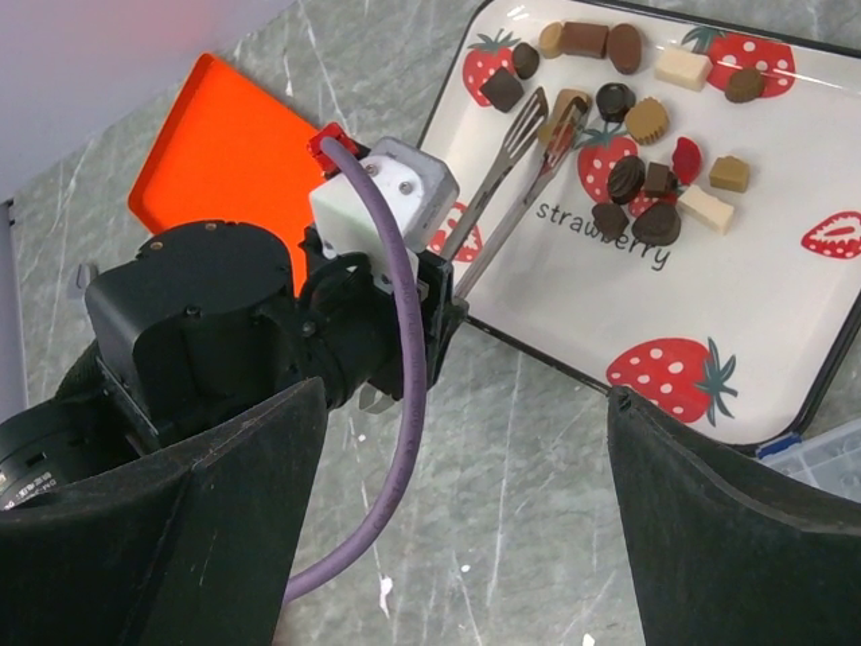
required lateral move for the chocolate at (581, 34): right
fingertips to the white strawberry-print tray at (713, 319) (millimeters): 301
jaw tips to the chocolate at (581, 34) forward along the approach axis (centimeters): 37
